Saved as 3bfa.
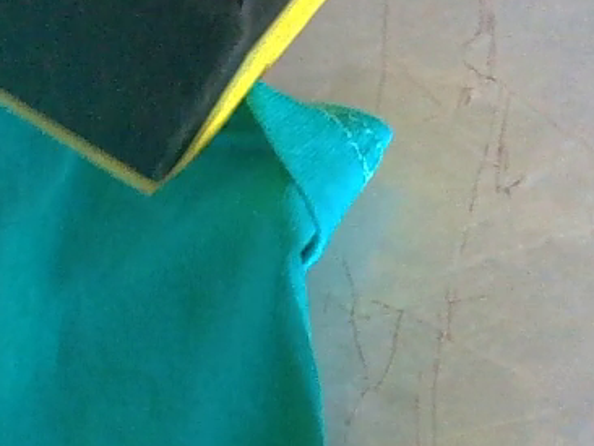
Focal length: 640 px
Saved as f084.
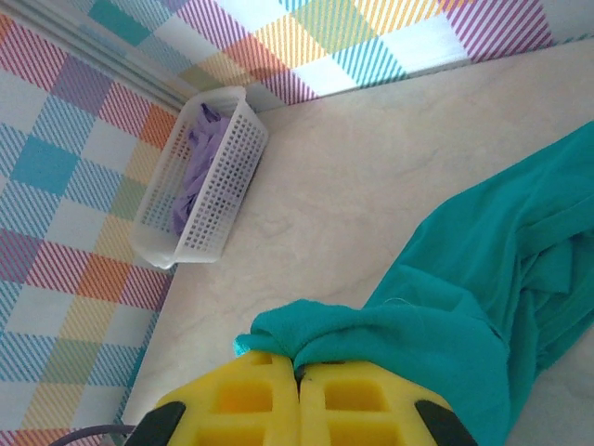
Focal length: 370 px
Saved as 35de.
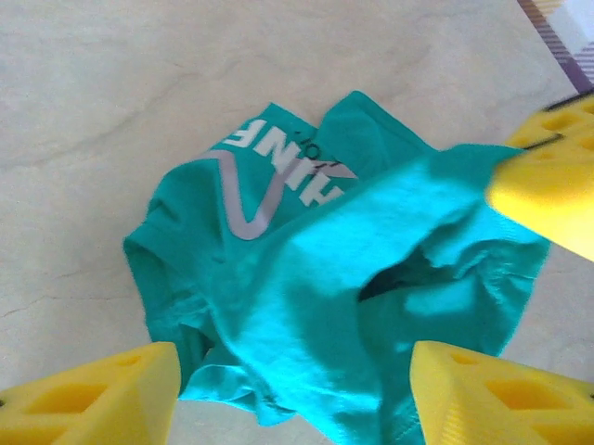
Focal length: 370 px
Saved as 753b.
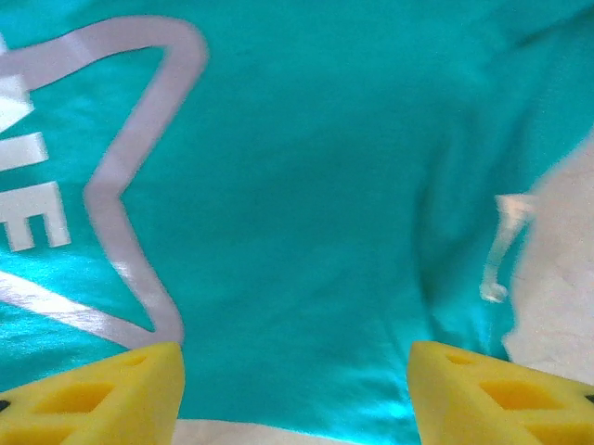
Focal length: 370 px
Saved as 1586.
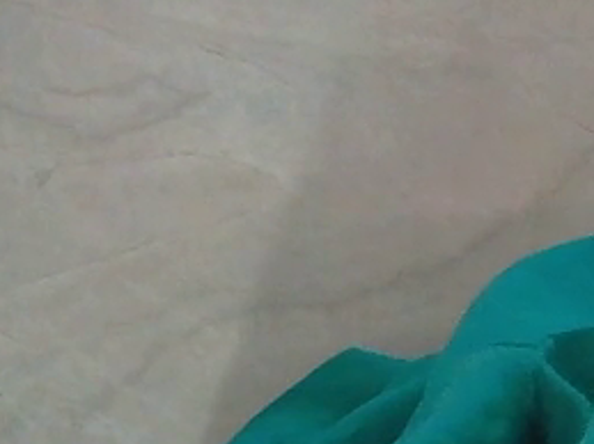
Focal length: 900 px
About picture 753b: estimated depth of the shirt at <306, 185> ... 14.7 centimeters
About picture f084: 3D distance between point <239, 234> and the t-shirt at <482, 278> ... 45.0 centimeters
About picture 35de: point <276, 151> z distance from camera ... 27.8 centimeters
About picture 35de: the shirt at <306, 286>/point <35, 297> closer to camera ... the shirt at <306, 286>
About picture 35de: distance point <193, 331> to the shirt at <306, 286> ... 17.0 centimeters
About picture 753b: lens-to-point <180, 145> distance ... 13.7 centimeters
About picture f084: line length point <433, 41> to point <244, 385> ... 49.4 centimeters
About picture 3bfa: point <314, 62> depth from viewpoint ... 12.3 centimeters
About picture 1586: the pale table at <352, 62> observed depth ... 45.2 centimeters
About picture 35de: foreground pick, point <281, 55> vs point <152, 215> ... point <152, 215>
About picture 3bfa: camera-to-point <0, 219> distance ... 11.8 centimeters
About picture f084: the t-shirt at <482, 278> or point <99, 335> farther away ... point <99, 335>
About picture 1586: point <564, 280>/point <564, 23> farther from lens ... point <564, 23>
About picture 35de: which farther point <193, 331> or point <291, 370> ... point <193, 331>
